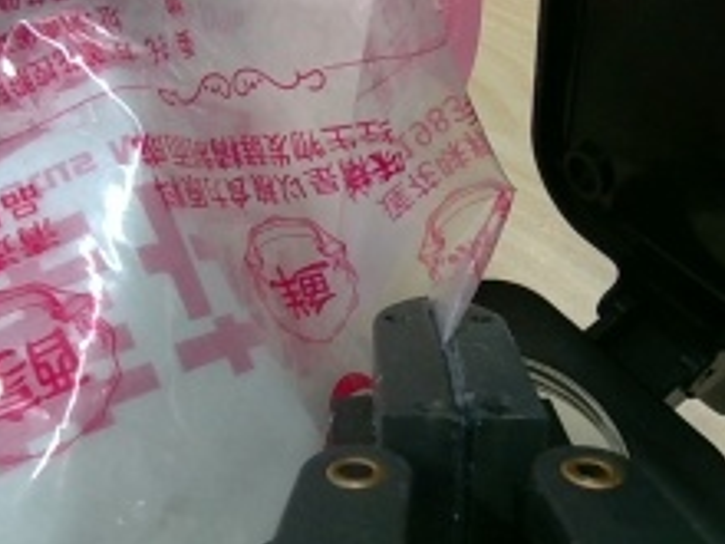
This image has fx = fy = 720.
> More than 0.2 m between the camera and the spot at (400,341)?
no
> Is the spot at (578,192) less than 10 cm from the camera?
no
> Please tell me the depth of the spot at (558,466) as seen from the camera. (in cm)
7.2
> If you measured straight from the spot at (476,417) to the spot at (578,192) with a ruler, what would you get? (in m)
0.067
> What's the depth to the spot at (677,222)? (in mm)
115
